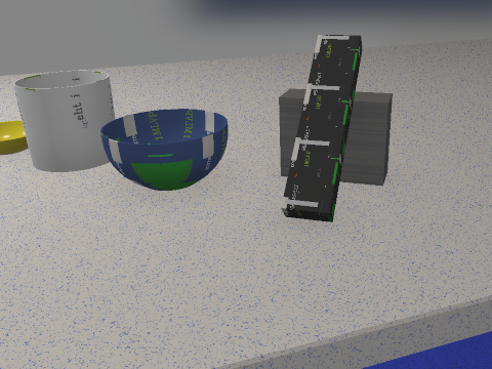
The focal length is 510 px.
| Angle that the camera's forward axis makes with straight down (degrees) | 67° |
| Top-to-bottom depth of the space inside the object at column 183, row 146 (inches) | 2.1 in |
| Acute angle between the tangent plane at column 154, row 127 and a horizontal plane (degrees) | 80° |
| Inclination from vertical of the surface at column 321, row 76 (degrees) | 47° |
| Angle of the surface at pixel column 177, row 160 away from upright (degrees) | 10° |
